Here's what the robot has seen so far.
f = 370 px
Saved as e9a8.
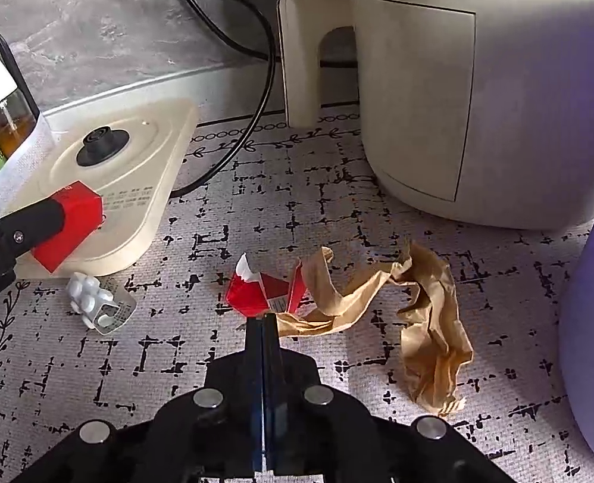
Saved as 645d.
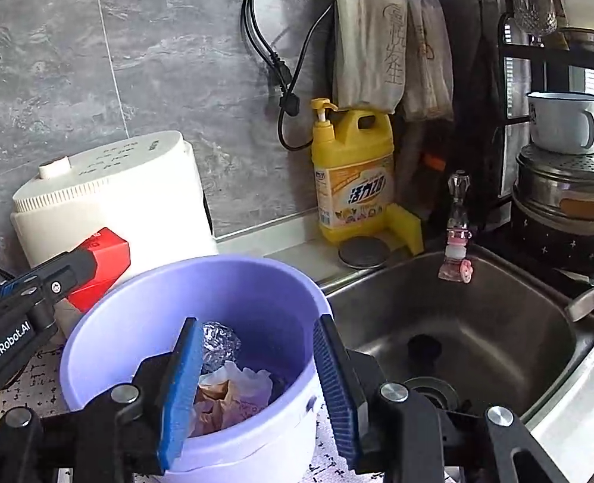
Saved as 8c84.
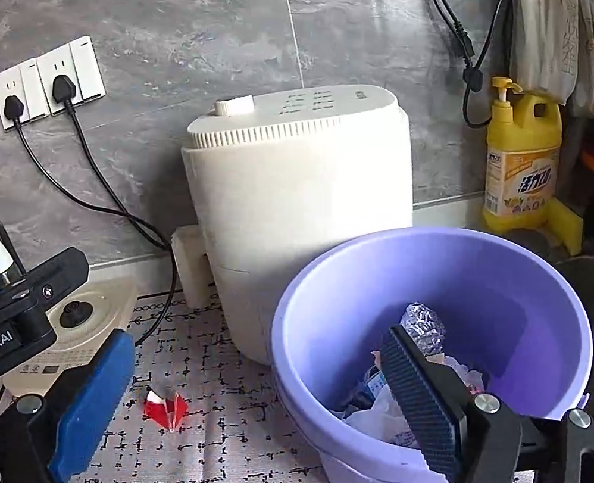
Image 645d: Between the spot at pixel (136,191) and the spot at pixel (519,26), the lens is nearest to the spot at pixel (136,191).
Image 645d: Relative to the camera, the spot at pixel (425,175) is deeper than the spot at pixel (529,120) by 16.9 cm.
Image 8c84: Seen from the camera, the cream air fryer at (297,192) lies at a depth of 26.8 cm.
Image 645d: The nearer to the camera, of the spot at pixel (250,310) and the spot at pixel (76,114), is the spot at pixel (250,310).
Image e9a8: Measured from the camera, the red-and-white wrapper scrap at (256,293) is 19.2 cm away.
